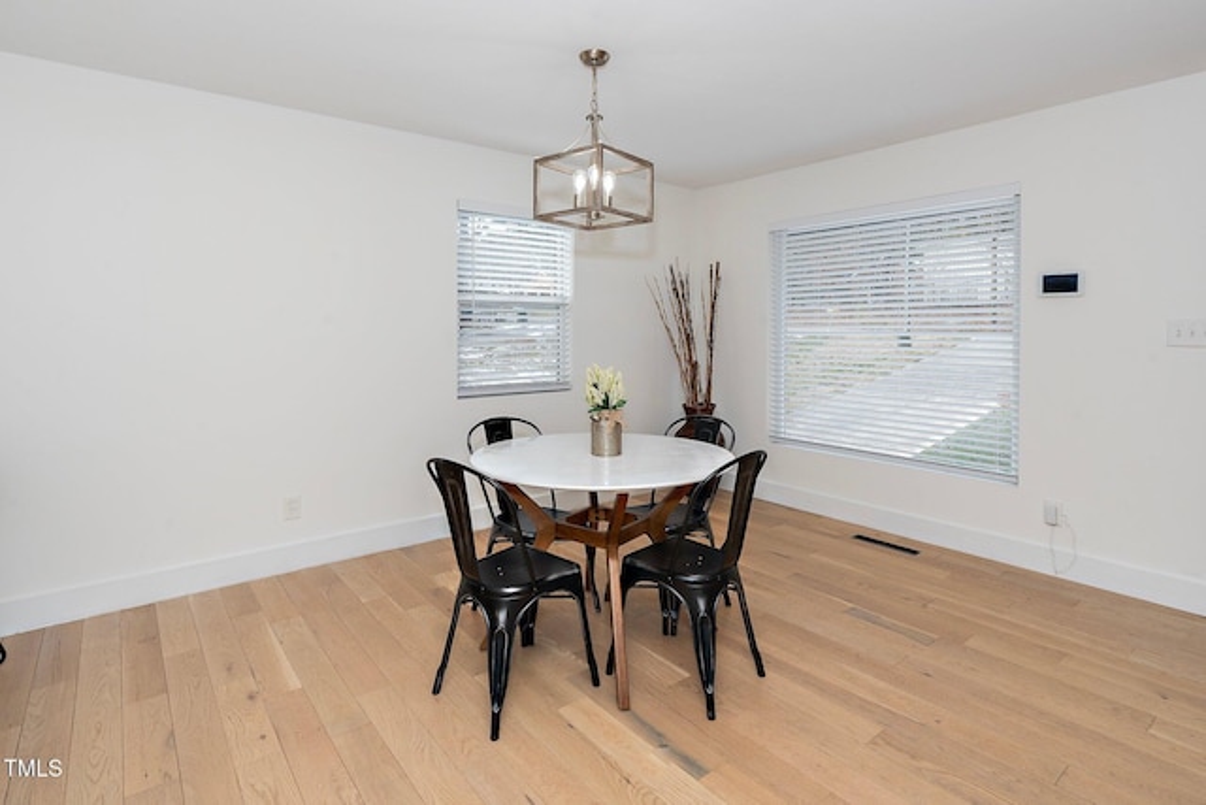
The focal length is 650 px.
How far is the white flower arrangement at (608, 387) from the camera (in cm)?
273.4
